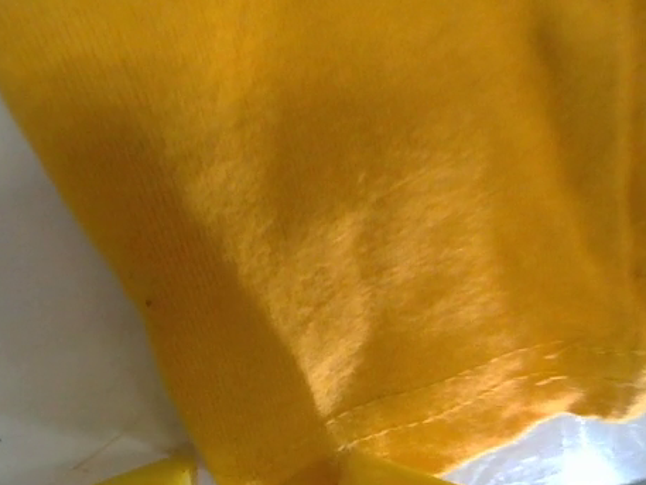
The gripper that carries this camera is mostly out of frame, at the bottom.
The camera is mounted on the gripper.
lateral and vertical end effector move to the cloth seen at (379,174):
Right 1 cm and up 5 cm.
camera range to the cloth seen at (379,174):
7 cm.
